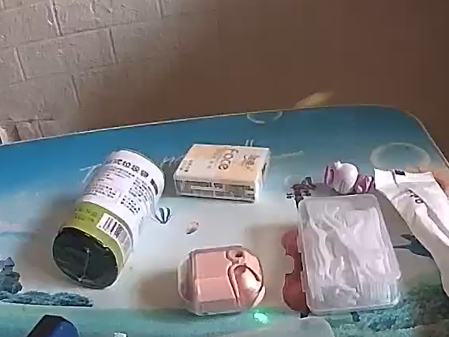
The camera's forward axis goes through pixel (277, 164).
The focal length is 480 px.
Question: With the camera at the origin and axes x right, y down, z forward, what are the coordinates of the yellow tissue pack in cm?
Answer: (-4.2, -0.3, 35.0)

